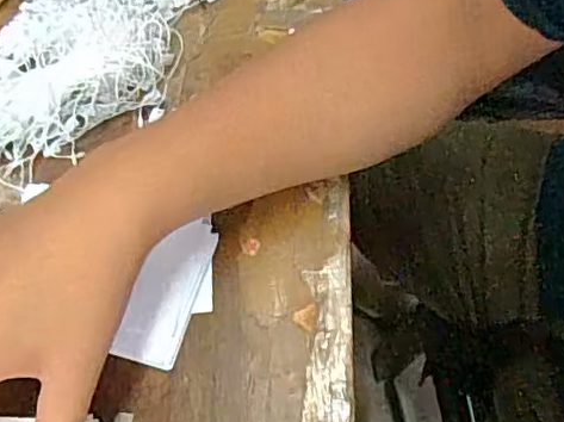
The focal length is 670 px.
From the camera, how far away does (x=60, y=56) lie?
1.286ft

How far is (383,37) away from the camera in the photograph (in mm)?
326

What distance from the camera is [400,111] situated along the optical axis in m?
0.331

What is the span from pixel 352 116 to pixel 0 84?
8.42 inches

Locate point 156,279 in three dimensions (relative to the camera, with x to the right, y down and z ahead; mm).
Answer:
(-64, 35, 346)

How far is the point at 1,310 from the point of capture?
262 millimetres

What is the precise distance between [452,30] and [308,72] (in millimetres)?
74

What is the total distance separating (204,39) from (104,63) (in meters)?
0.064

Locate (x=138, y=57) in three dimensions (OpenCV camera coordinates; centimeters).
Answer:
(-8.2, -8.9, 38.9)

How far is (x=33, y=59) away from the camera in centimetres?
39.7

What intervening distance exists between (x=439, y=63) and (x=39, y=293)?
0.693ft

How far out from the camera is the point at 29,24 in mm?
423

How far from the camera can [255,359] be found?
1.076 feet

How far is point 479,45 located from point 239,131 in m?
0.129

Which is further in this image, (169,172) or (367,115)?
(367,115)

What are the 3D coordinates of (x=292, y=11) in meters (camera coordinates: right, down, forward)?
(0.007, -0.125, 0.417)

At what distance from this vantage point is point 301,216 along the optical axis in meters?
0.358

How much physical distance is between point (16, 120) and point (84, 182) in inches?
4.73

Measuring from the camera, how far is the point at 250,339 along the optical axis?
332 mm
